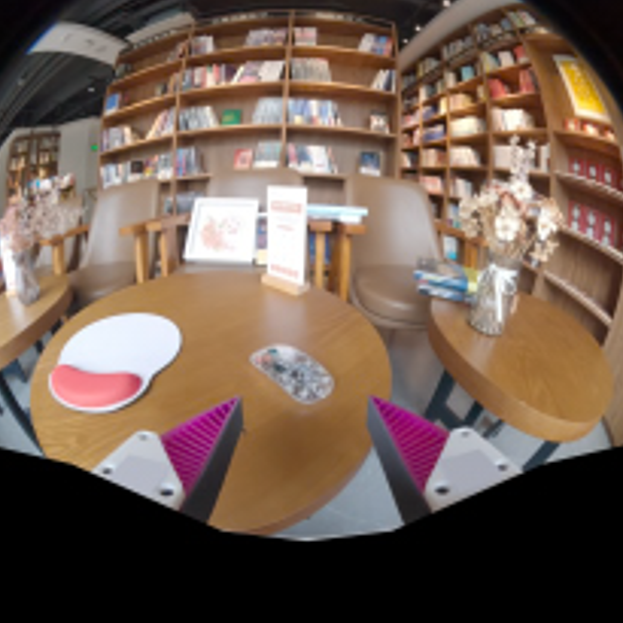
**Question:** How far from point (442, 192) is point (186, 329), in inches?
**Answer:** 129.3 inches

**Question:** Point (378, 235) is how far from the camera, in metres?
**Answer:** 1.139 metres

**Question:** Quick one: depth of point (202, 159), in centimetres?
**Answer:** 187.5 centimetres

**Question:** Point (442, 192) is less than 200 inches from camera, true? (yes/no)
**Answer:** yes

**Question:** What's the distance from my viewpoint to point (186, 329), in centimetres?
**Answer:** 41.2 centimetres

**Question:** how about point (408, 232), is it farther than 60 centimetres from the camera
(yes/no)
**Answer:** yes

